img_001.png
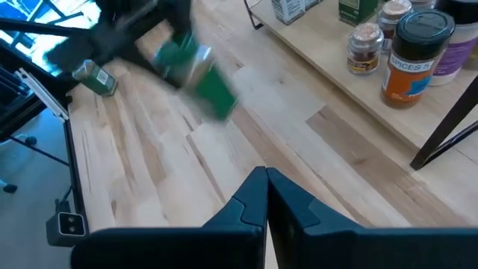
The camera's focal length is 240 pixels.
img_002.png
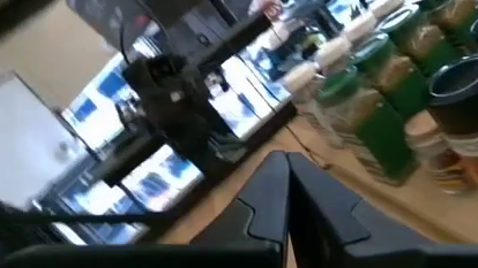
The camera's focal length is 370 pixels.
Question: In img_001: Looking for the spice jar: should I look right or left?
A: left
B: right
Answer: B

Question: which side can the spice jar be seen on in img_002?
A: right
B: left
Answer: A

